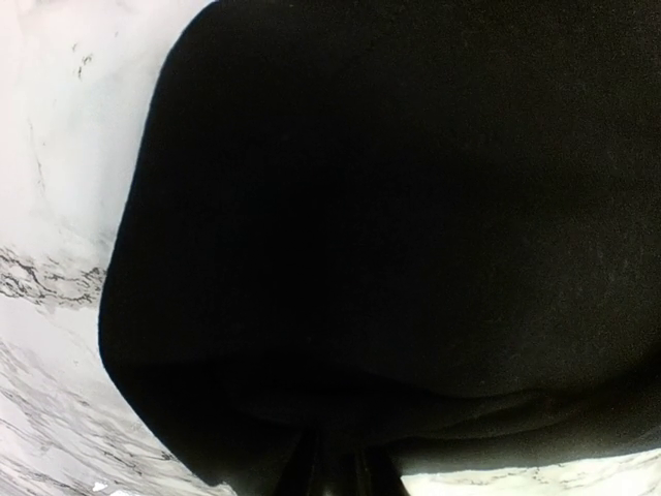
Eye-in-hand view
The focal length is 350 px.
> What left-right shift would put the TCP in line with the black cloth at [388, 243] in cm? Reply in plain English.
Roughly 0.9 cm right for the black cloth.
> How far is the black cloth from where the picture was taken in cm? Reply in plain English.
It's roughly 6.9 cm from the lens.
